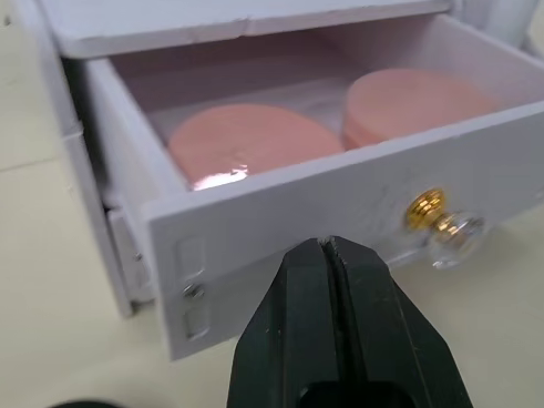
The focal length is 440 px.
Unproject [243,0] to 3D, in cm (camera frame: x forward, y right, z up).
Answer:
(15.4, -1.0, 7.2)

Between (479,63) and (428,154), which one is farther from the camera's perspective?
(479,63)

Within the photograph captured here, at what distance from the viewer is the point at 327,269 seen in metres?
0.079

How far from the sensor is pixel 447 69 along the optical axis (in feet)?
0.601

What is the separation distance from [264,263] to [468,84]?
0.417 feet

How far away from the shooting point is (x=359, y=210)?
10.4cm

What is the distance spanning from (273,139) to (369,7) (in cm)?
7.1

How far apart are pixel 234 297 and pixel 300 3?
109 mm

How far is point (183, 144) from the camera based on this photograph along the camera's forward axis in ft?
0.420

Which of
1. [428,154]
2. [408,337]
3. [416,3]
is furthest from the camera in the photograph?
[416,3]

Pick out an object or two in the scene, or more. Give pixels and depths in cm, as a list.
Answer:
- knob [431, 212]: 11.3 cm

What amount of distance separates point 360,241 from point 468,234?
0.090 ft

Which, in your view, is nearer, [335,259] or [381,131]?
[335,259]

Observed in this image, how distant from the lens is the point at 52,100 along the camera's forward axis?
0.126 m

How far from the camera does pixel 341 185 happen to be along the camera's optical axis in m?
0.096

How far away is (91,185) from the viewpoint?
0.141 meters

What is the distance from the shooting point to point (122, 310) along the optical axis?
7.26 inches

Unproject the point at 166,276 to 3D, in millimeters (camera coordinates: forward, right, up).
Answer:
(88, -21, -15)
